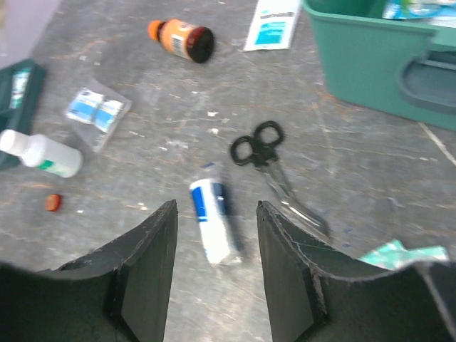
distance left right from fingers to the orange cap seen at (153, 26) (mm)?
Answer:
The left/right displacement of the orange cap seen at (153, 26) relative to the tool tip is 92 millimeters to the left.
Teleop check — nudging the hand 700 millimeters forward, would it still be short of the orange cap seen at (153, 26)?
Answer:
No
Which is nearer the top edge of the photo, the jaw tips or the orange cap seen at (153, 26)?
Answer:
The orange cap seen at (153, 26) is closer to the top edge than the jaw tips.
